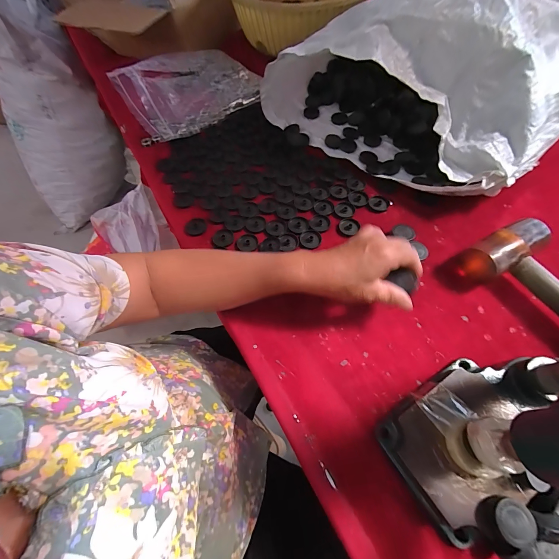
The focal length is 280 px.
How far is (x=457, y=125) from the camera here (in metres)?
0.43

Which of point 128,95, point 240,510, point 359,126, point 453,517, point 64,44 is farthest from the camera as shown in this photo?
point 64,44

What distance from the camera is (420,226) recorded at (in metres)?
0.43

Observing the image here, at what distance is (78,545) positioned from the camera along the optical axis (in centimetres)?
18.5

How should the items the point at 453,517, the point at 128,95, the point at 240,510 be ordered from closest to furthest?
the point at 453,517, the point at 240,510, the point at 128,95

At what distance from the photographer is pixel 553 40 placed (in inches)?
16.15

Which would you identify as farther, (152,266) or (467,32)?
(467,32)

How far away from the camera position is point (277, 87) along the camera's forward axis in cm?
52.8

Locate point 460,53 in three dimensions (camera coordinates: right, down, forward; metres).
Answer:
(0.254, -0.318, 0.388)

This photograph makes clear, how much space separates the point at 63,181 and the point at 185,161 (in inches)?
40.88

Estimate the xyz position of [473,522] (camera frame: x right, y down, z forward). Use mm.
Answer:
(171, 214, 243)

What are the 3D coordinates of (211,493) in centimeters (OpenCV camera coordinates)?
(-8.0, 25.2, 32.6)

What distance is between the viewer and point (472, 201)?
17.33 inches

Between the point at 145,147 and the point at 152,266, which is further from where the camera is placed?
the point at 145,147

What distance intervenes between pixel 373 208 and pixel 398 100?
0.748 feet

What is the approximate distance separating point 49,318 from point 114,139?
1.28m

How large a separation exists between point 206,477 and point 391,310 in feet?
1.00

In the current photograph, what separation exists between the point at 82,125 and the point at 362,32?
1.15 m

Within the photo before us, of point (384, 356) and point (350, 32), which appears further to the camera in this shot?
point (350, 32)

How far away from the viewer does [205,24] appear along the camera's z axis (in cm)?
62.0

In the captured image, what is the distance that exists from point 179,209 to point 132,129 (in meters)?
0.28

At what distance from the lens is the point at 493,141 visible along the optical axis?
0.40 meters

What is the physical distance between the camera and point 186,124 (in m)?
0.56
